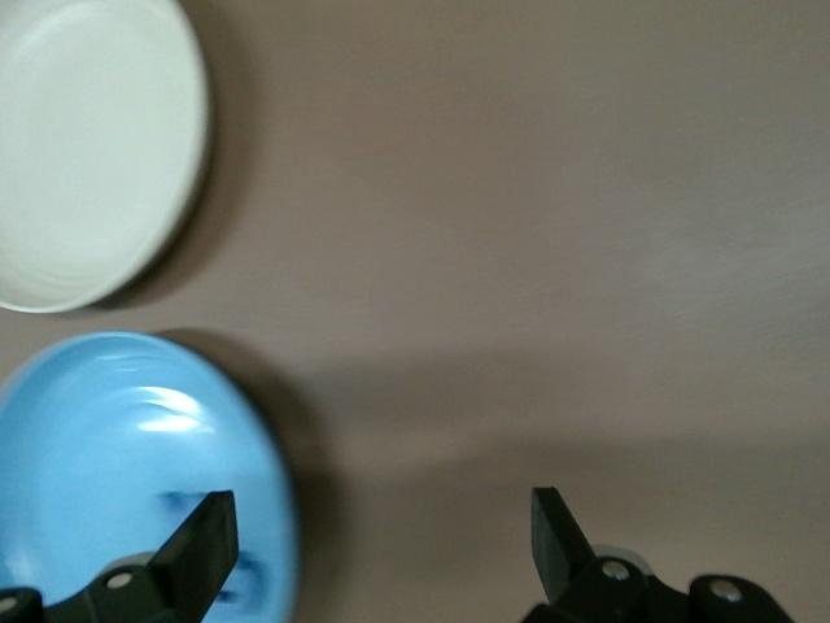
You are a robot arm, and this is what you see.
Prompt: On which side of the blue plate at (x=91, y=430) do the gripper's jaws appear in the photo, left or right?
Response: Right.

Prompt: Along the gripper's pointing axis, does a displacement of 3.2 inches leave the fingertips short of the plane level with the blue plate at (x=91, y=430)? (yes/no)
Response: Yes.

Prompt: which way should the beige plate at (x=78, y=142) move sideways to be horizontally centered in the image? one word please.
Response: Right.

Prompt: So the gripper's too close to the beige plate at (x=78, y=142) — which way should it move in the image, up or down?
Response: Down.

